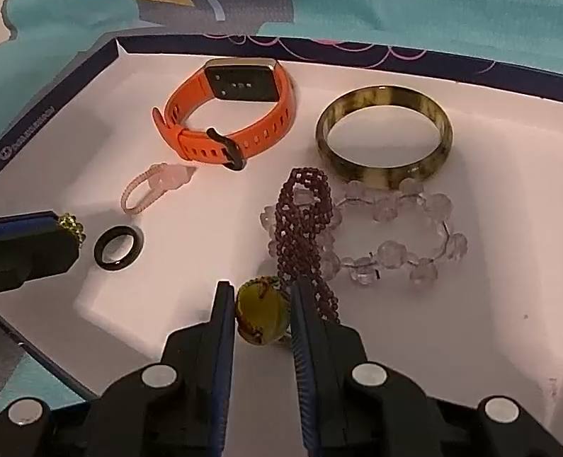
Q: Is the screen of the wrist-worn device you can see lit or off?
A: Off
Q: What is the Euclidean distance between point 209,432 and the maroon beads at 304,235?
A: Roughly 9.1 centimetres
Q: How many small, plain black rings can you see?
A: There is one small, plain black ring.
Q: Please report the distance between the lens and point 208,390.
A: Roughly 8.0 centimetres
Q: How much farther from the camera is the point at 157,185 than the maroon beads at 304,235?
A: Roughly 4.3 centimetres
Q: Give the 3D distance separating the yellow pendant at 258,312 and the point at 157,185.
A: Roughly 9.7 centimetres
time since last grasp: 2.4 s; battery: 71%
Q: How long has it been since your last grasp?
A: It has been 2.4 seconds since my last grasp.
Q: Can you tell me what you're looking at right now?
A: I see a white tray with a dark rim holding an orange-strapped watch, a mottled bangle, beaded jewellery and a few small rings, with my gripper at a yellowish ball.
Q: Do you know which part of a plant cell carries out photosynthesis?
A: The chloroplast
